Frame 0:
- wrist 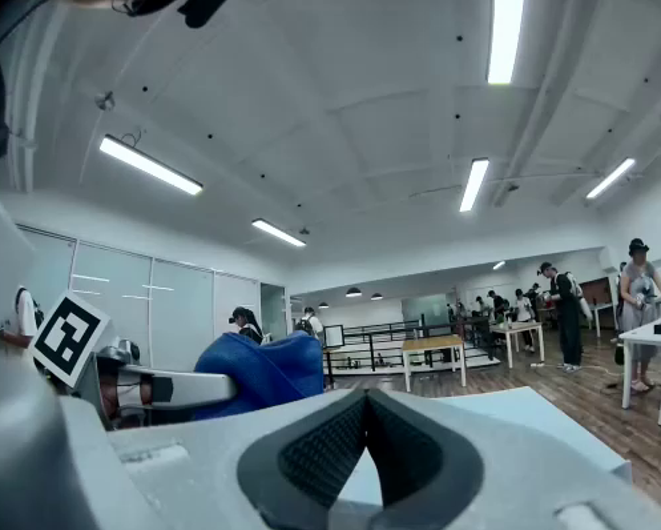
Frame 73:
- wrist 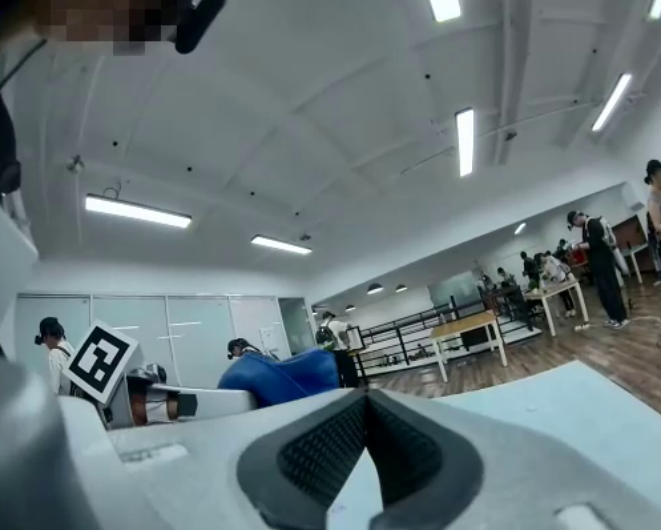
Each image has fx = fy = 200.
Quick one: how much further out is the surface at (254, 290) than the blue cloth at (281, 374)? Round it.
about 13 feet
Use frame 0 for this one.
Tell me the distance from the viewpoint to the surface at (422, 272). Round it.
about 13 feet
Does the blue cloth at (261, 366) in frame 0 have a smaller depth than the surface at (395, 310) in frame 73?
yes
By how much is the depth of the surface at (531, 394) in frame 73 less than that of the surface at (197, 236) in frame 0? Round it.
10 feet
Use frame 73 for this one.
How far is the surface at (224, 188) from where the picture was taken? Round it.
about 10 feet
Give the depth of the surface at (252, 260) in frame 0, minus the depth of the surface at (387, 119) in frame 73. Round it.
6 feet
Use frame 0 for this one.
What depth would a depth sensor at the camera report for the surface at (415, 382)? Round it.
about 10 feet
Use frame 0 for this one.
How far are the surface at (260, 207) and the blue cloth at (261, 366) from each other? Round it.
about 14 feet
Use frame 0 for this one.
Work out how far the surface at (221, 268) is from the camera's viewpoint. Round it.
about 12 feet
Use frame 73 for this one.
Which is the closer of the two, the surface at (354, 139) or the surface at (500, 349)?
the surface at (500, 349)
